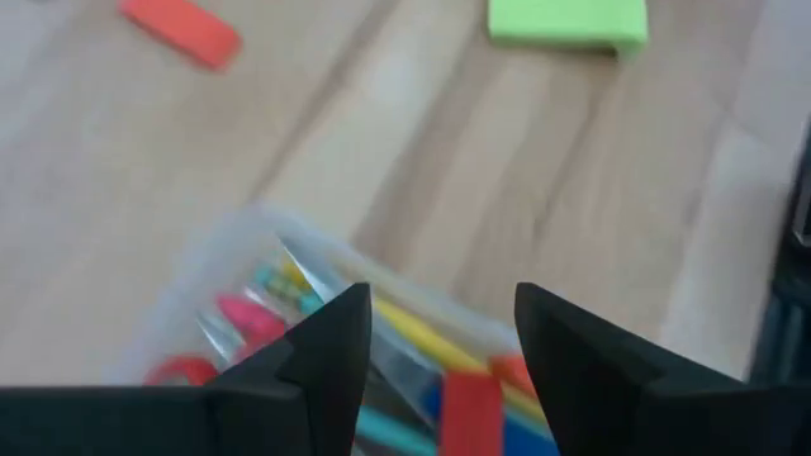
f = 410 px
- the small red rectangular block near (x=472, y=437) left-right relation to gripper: Right
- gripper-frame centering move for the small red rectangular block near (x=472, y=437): 1.0 centimeters to the right, 5.3 centimeters down
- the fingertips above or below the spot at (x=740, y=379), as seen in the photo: Above
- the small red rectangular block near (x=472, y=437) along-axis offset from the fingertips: 0.6 centimeters
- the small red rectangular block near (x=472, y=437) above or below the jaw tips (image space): Below
